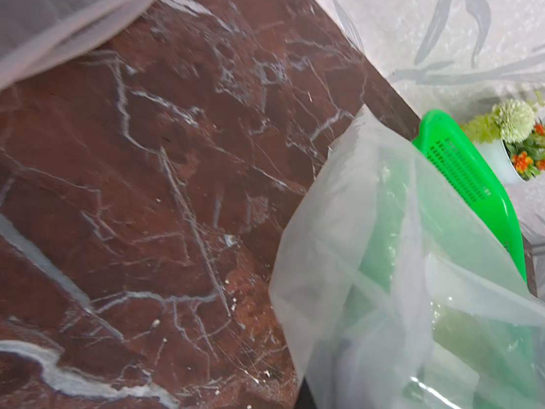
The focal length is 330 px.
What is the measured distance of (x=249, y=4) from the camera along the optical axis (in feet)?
1.272

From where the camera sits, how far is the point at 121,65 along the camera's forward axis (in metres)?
0.293

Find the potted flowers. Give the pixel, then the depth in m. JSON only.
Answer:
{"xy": [527, 141], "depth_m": 0.465}

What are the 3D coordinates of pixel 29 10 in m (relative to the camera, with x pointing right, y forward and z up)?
(-0.156, 0.244, 0.121)

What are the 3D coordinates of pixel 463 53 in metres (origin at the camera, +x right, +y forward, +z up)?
(0.313, 0.478, 0.232)

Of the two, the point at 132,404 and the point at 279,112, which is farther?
the point at 279,112

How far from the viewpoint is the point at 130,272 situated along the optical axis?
0.265 meters

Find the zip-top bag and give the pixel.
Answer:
[379, 286]

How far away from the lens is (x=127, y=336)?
0.257 m

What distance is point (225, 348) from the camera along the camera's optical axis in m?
0.289

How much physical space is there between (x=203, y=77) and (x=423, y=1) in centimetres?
35.1

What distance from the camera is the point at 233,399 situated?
0.283 m

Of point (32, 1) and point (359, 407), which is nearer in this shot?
point (359, 407)

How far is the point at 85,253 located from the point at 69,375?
6.7 centimetres

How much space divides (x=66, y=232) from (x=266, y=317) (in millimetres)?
163

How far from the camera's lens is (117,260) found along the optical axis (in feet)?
0.862

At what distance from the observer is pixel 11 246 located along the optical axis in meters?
0.236

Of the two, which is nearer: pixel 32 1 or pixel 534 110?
pixel 32 1

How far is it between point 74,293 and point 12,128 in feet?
0.350
